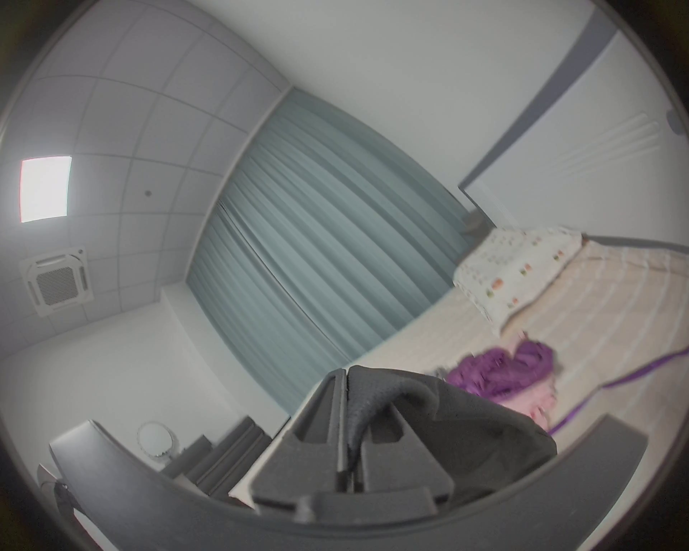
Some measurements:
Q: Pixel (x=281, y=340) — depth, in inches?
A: 81.3
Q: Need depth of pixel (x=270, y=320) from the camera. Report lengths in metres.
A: 2.057
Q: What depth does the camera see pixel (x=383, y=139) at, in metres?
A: 1.336
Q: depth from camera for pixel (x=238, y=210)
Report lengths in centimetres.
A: 195.0
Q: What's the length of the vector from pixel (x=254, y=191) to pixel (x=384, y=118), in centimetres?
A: 152.2
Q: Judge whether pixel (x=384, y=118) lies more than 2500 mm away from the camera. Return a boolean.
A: false
